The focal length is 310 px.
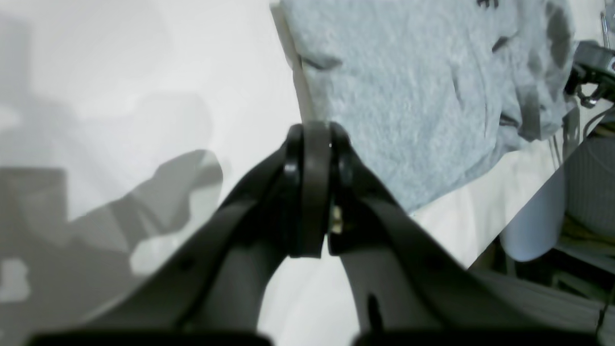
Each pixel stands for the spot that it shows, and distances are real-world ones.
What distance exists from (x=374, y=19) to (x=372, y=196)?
0.20m

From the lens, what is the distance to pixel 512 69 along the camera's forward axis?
13.34 inches

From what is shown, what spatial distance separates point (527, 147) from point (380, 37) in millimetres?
346

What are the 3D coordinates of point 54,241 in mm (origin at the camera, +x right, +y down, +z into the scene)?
(-126, 34, 154)

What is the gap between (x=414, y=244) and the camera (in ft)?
0.22

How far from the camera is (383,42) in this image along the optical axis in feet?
0.78

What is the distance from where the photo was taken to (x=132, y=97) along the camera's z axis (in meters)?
0.17

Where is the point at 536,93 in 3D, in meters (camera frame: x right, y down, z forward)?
(0.265, -0.092, 0.352)

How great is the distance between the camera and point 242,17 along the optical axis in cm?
19.6

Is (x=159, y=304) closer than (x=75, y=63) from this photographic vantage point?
Yes

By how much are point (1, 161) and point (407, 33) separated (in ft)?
0.89

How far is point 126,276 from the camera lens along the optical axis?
0.560ft

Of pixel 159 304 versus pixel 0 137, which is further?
pixel 0 137

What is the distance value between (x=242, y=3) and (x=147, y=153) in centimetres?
11.1

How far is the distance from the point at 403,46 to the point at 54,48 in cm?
22.8

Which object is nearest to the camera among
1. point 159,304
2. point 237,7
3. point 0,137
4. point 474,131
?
point 159,304

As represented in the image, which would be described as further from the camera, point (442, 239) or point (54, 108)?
point (442, 239)

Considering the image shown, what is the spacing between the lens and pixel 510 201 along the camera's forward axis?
43.3 cm

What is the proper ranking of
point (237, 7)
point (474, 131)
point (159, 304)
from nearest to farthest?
point (159, 304), point (237, 7), point (474, 131)

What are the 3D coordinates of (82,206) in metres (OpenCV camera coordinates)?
(-0.116, 0.017, 0.159)

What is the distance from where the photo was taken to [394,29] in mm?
245

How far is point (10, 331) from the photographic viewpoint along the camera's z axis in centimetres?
14.6

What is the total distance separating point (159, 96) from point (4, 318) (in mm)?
130
